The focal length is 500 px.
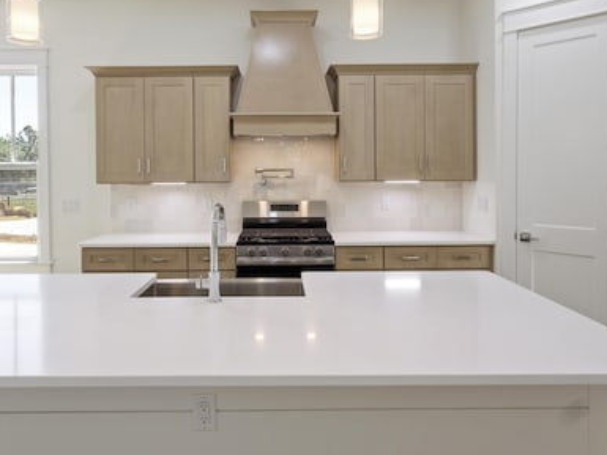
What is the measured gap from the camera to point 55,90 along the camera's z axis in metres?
4.15

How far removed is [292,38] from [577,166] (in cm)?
225

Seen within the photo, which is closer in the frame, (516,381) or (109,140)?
(516,381)

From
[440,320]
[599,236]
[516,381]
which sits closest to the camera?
[516,381]

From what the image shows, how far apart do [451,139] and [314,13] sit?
1.49 metres

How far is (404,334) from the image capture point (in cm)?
157

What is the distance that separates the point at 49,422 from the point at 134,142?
2797 mm

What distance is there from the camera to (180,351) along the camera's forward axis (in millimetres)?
1383

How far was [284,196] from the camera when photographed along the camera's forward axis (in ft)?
14.2

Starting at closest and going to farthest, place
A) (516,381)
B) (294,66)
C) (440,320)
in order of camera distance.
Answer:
(516,381), (440,320), (294,66)

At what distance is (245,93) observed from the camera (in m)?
3.89

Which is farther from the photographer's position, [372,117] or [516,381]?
[372,117]

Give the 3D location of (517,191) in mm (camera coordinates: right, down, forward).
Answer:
(1519, -268, 3679)

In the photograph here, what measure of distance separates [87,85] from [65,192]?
94 cm

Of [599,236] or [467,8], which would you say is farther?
[467,8]

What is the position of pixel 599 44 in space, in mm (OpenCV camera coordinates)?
(1867, -1163, 3219)

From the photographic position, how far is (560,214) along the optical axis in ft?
11.4

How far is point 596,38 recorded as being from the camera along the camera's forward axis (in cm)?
323

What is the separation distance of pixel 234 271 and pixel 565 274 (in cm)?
227

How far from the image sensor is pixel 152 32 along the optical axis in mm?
4164

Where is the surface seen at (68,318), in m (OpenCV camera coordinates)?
(-0.79, 0.31, 1.69)

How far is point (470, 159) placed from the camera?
4048mm

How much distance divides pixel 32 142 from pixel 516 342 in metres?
4.20
